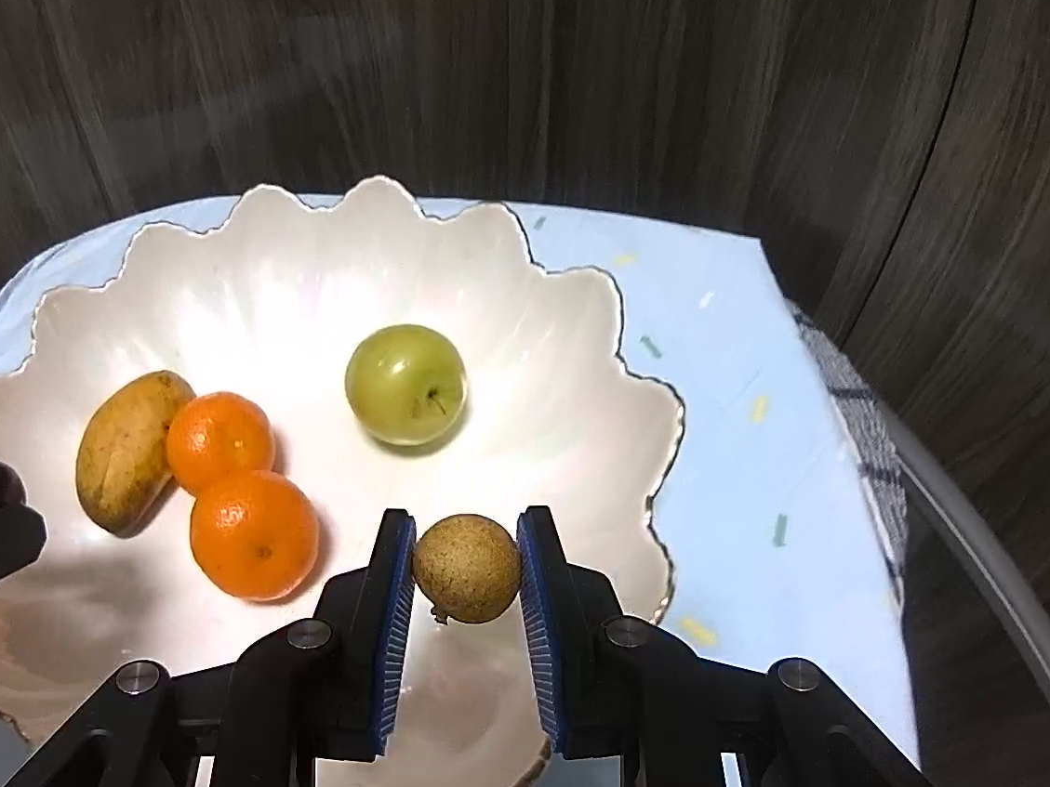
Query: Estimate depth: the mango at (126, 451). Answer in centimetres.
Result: 20.5 cm.
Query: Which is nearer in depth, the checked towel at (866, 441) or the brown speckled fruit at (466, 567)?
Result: The brown speckled fruit.
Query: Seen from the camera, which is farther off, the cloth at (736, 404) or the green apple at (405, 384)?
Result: The cloth.
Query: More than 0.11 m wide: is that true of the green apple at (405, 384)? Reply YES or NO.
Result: NO.
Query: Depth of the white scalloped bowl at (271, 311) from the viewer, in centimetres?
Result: 27.7 cm.
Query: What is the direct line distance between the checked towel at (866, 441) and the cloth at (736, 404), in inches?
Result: 3.0 in.
